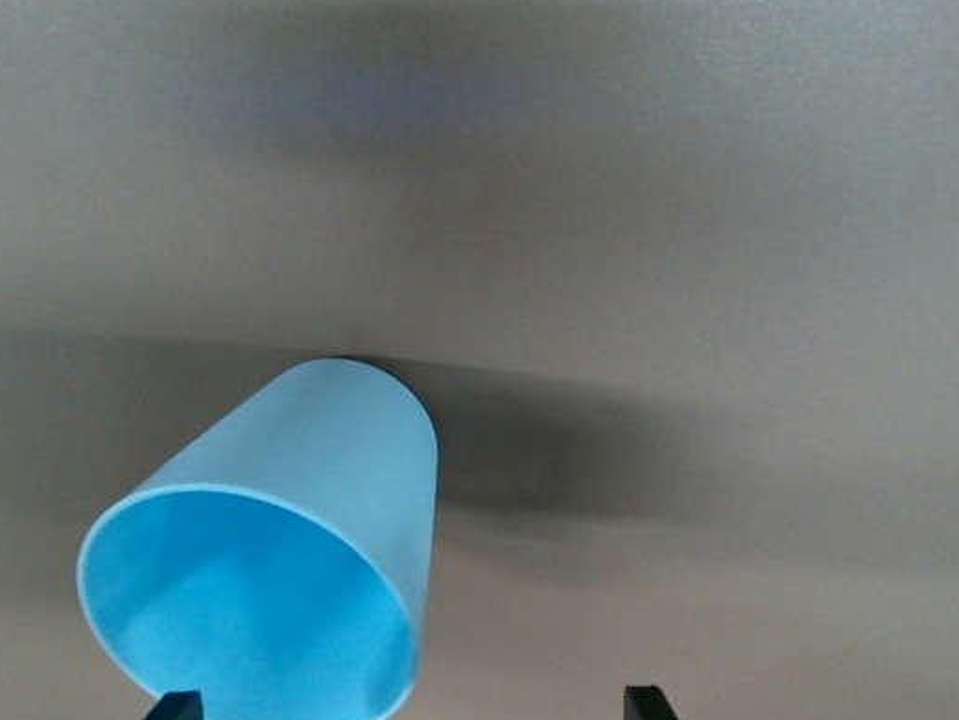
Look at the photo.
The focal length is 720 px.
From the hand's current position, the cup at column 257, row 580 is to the left.
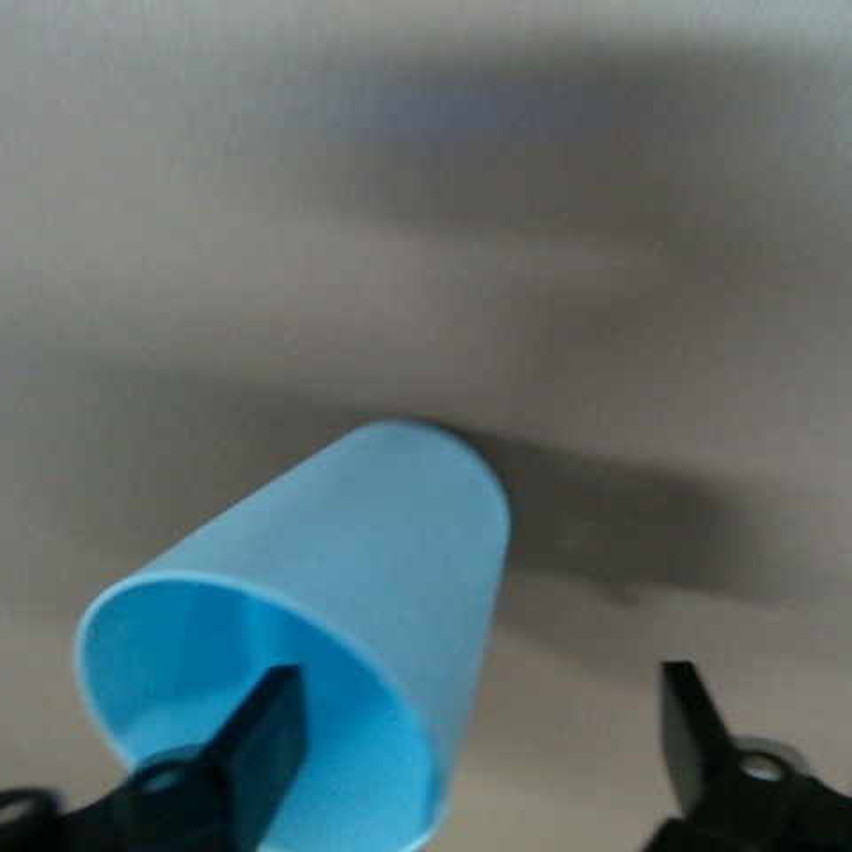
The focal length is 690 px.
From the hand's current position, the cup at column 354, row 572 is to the left.
